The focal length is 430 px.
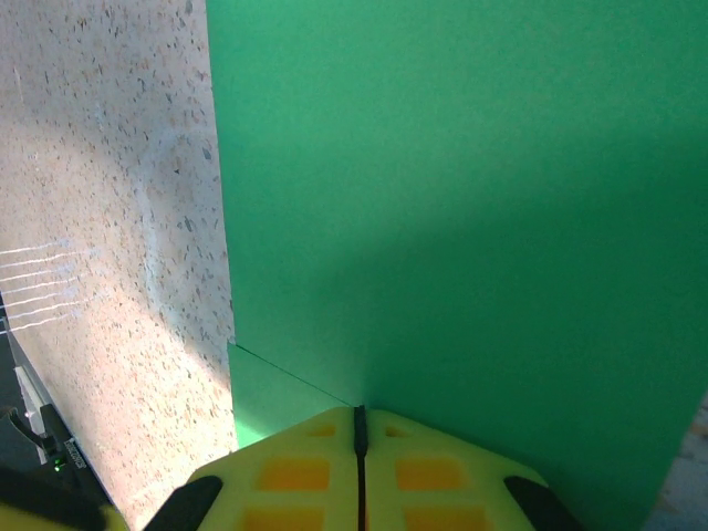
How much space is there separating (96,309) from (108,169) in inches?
3.82

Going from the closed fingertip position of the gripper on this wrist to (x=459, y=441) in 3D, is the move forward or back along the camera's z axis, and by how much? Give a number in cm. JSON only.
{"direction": "back", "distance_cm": 2.0}

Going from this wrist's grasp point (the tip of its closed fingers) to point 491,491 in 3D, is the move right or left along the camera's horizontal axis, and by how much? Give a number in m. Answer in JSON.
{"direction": "right", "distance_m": 0.017}

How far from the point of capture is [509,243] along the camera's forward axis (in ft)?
0.20

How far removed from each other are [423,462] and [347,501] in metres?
0.02

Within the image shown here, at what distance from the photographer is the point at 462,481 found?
0.06 m

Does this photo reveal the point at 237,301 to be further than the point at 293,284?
Yes

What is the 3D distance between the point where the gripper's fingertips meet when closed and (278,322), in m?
0.03

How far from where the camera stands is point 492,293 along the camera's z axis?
0.07m

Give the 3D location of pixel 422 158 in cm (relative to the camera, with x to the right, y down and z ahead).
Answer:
(1.1, -1.8, 6.9)

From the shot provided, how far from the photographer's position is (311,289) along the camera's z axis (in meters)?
0.10

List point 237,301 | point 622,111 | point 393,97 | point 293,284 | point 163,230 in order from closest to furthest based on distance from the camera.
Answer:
point 622,111 < point 393,97 < point 293,284 < point 237,301 < point 163,230

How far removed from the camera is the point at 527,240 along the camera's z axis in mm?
60

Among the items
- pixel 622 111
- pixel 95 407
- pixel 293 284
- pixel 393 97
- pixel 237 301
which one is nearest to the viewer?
pixel 622 111

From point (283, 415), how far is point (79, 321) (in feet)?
0.71

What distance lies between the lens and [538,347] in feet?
0.21

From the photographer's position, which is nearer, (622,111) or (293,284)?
(622,111)

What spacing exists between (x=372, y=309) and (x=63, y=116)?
192 mm

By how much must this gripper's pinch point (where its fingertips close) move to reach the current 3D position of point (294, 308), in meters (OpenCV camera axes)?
(-0.016, -0.026, 0.010)

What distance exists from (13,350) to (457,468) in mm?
717

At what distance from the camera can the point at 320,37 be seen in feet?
0.26

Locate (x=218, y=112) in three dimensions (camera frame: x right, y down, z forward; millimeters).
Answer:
(-34, -39, 107)

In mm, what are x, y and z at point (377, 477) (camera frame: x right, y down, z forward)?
(3, 30, 62)

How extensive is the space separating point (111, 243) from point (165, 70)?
9.8cm

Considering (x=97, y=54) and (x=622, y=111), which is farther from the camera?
(x=97, y=54)

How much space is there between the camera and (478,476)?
6.2 centimetres

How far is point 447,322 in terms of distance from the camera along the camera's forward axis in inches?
2.87
